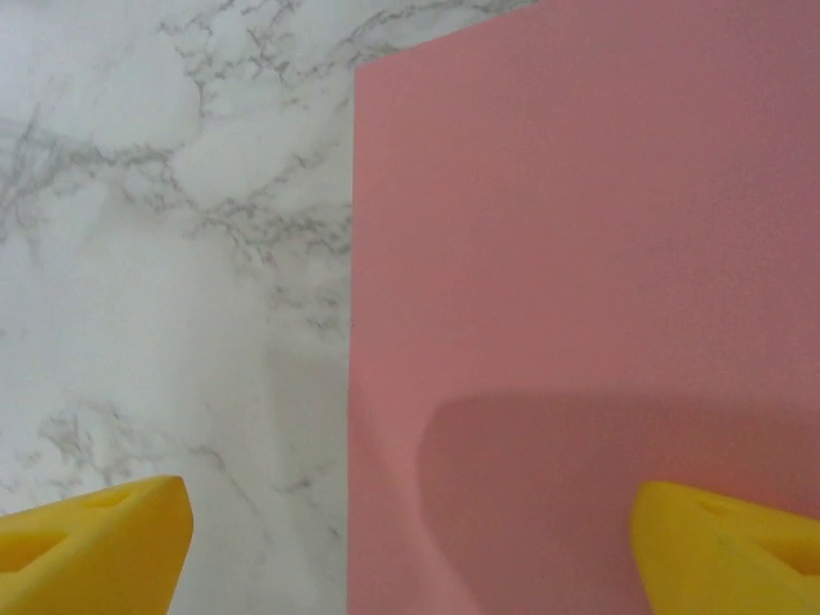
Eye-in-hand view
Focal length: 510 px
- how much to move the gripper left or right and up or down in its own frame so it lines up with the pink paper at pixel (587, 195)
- 3.5 centimetres right, then 5.0 centimetres up
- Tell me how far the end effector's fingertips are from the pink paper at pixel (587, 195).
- 7.0 centimetres
